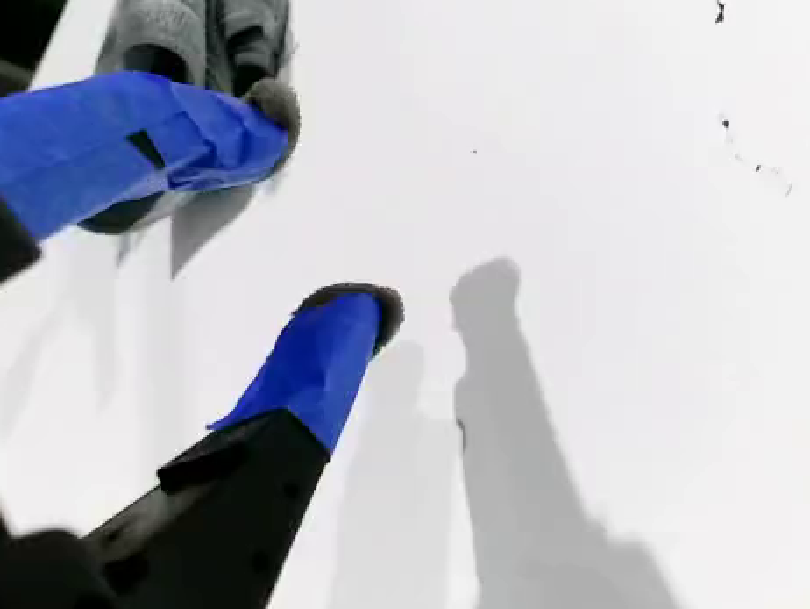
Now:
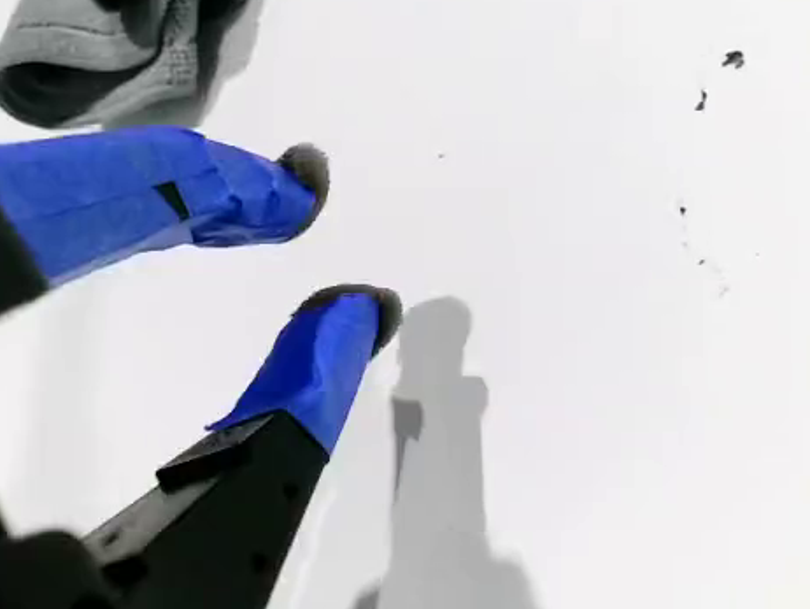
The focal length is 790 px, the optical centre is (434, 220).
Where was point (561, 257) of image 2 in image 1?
[609, 208]
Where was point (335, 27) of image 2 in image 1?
[356, 68]
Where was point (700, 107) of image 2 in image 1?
[720, 19]
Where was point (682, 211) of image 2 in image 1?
[726, 124]
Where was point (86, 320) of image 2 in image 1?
[171, 412]
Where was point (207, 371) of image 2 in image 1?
hidden
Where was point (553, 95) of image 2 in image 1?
[570, 57]
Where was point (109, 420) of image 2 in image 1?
hidden
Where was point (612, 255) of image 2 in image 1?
[661, 190]
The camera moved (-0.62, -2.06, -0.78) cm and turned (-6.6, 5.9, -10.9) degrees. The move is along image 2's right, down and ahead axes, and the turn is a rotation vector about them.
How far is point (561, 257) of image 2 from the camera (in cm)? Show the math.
Same point in image 1: (609, 208)
Lens distortion: small
Corrected for the turn = (609, 208) rotated by (6.6, -5.9, 10.9) degrees = (534, 143)
Shift in y = 143 − 257 = -114 px
Pixels from centre = 143 − 220 = -77 px
Depth = (focal length × move down − pixels from centre × move ahead) ÷ shift = (790 × (-2.06) − (-77) × (-0.78)) ÷ (-114) = (-1627.4 − 60.06) ÷ (-114) = -1687.46 ÷ (-114) = 14.8 cm
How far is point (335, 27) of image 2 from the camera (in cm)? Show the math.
Same point in image 1: (356, 68)
Lens distortion: small
Corrected for the turn = (356, 68) rotated by (6.6, -5.9, 10.9) degrees = (310, -52)
Shift in y = -52 − 27 = -79 px
Pixels from centre = -52 − 220 = -272 px
Depth = (focal length × move down − pixels from centre × move ahead) ÷ shift = (790 × (-2.06) − (-272) × (-0.78)) ÷ (-79) = (-1627.4 − 212.16) ÷ (-79) = -1839.56 ÷ (-79) = 23.3 cm
